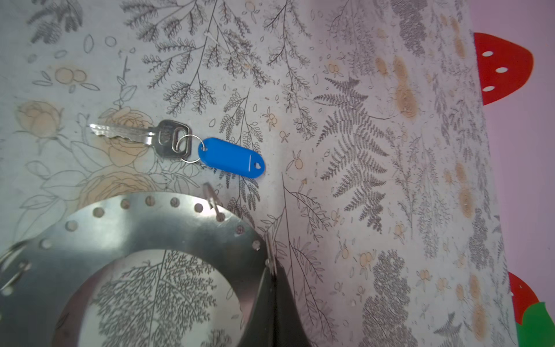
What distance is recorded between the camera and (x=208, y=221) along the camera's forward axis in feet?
0.418

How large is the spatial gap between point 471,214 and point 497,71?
289 mm

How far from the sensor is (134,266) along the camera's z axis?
112mm

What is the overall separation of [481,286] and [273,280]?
0.366 m

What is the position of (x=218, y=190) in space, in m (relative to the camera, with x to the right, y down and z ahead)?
(-0.039, 0.014, 0.138)

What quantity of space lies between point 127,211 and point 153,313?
5.8 centimetres

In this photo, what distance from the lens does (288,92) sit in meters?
0.174

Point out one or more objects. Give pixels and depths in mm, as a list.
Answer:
- keys [231, 158]: 138 mm

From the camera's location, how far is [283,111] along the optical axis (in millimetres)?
170

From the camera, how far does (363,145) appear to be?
207mm

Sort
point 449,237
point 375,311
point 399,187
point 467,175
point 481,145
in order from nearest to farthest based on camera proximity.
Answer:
point 375,311, point 399,187, point 449,237, point 467,175, point 481,145

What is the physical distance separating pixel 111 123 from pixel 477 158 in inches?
18.92

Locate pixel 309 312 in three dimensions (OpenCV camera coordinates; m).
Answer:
(0.028, 0.108, 0.155)

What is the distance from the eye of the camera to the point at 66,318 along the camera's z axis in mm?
98

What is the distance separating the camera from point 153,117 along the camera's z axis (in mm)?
126

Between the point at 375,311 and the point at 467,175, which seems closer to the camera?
the point at 375,311

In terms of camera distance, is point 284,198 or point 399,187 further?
point 399,187

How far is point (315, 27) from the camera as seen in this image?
0.655 feet
